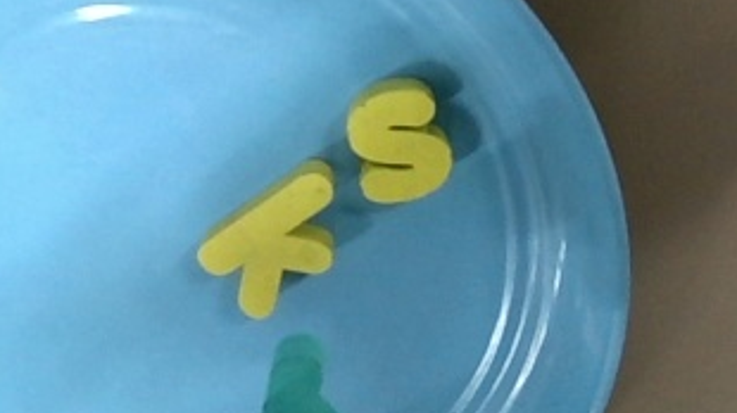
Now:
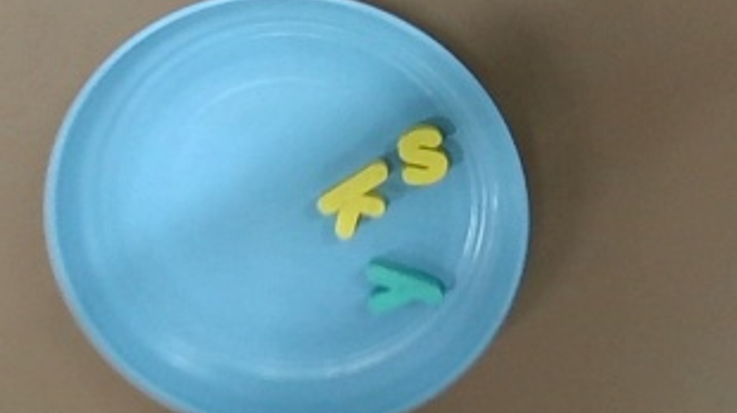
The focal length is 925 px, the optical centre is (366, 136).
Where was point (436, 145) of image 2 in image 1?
[424, 122]
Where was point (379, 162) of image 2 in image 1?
[314, 168]
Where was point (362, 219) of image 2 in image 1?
[290, 280]
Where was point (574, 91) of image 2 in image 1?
out of view
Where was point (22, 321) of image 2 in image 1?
out of view
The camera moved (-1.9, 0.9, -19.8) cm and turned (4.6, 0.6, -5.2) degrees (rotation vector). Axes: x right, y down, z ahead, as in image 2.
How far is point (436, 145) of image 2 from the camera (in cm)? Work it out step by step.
Same point in image 1: (424, 122)
Lens distortion: small
With the camera's turn undone = (424, 122) rotated by (-4.6, -0.6, 5.2) degrees = (412, 201)
Shift in y = 201 - 145 = 56 px
Pixels from centre = 201 - 136 = 65 px
Depth = (focal length * move down - pixels from centre * move ahead) / shift = (925 * 0.9 - 65 * (-19.8)) / 56 = (832.5 - (-1287)) / 56 = 2119.5 / 56 = 37.8 cm
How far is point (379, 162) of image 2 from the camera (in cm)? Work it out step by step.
Same point in image 1: (314, 168)
Lens distortion: small
With the camera's turn undone = (314, 168) rotated by (-4.6, -0.6, 5.2) degrees = (298, 237)
Shift in x = 298 - 379 = -81 px
Pixels from centre = 298 - 366 = -68 px
Depth = (focal length * move right - pixels from centre * move ahead) / shift = (925 * (-1.9) - (-68) * (-19.8)) / (-81) = (-1757.5 - 1346.4) / (-81) = -3103.9 / (-81) = 38.3 cm
